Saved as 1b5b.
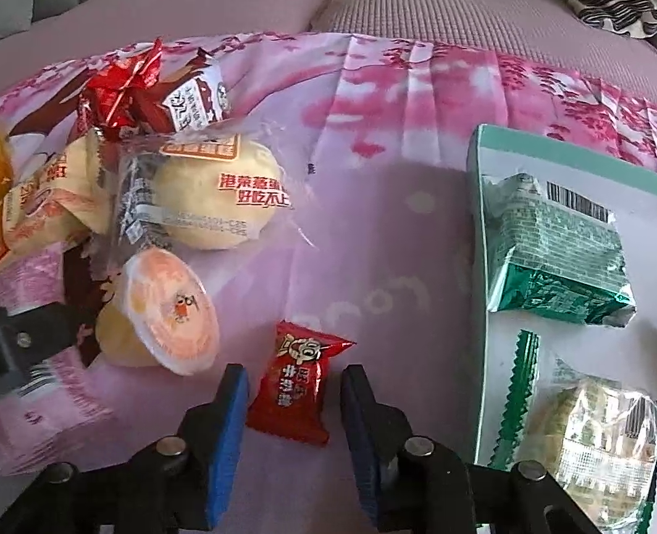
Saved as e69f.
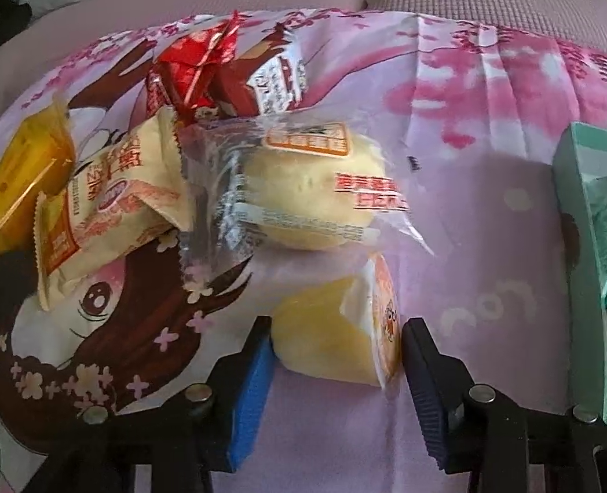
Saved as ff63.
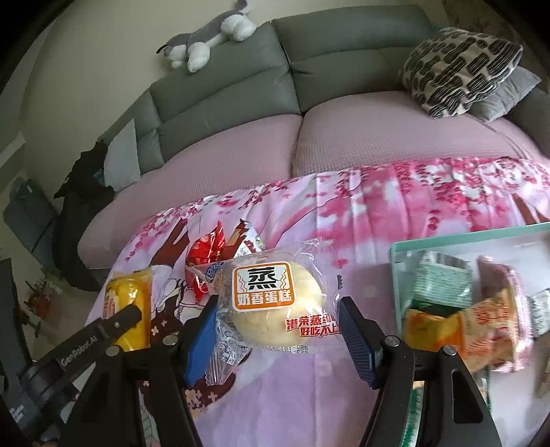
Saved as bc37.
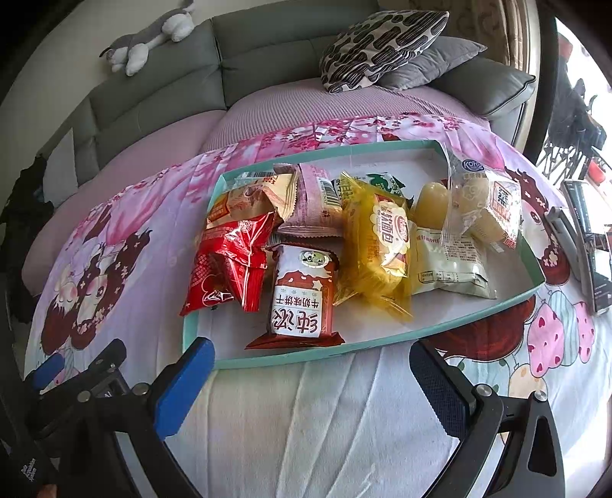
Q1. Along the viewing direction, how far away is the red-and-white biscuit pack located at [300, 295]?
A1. I'd estimate 151 millimeters.

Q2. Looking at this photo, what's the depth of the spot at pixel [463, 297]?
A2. It's 161 millimeters away.

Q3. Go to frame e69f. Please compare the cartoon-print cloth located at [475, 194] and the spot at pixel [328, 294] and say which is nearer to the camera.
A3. I'd say the spot at pixel [328, 294].

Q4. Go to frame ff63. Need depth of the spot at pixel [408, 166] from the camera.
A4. 273 millimeters, roughly.

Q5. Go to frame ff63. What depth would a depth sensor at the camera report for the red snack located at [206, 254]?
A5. Maybe 218 millimeters.

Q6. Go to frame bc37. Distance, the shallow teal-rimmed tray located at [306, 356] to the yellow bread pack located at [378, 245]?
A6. 85 millimeters

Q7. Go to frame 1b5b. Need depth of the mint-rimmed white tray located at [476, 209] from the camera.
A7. 142 millimeters.

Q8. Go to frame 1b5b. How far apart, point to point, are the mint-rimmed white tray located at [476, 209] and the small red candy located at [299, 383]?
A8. I get 94 millimeters.

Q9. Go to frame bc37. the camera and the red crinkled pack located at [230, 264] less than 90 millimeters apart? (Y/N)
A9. N.

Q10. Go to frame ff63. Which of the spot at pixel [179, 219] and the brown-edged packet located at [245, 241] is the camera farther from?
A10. The spot at pixel [179, 219] is farther.

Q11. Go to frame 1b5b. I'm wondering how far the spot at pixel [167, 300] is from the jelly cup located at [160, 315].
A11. About 8 millimeters apart.

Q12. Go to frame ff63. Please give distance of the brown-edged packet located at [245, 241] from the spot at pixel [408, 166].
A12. Straight line: 272 millimeters.

